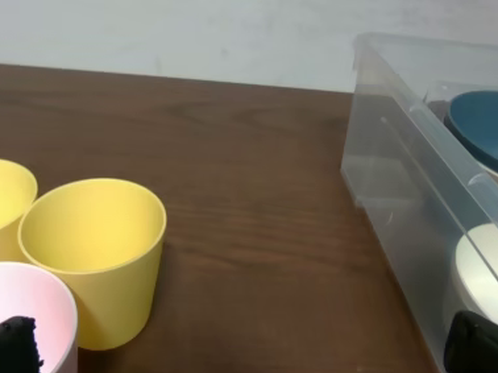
Question: Which way, right or left, should the robot turn its wrist to bring the yellow cup at (94, 224) to the middle of the picture?
Answer: left

Question: Stitching this image onto the left end of a panorama, would the yellow cup at (94, 224) sit nearer the stitch line than the far edge?
Answer: no

